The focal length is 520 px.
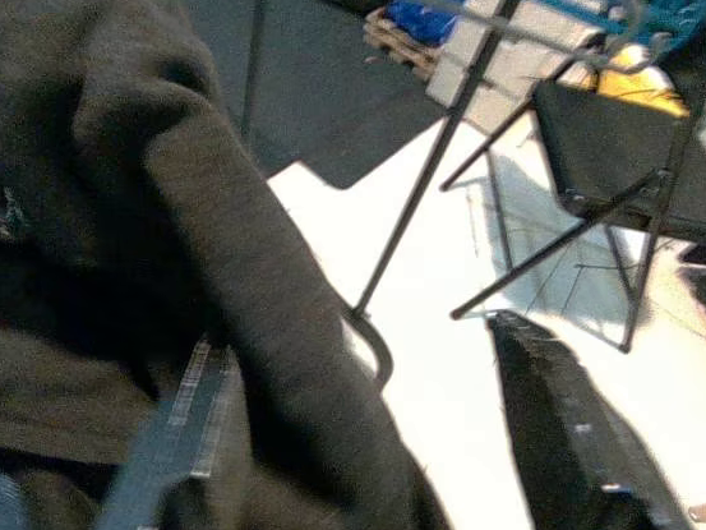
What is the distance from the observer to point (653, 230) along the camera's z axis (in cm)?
94.2

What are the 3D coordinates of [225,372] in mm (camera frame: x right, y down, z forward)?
(-22, 19, 90)

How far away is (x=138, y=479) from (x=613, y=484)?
0.209 feet

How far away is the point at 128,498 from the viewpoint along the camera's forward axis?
6.9cm

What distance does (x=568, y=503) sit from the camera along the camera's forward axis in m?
0.07

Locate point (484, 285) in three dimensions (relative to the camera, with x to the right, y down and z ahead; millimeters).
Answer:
(257, 40, 1020)

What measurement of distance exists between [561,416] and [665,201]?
3.266 feet

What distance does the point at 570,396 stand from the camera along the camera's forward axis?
8.2 cm

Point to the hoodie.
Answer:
(127, 206)

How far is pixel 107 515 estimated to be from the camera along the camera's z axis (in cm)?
6.9

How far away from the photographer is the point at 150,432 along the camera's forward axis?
0.08 m

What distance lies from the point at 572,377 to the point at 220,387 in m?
0.06

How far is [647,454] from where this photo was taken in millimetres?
73

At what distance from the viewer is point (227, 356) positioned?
0.10 m
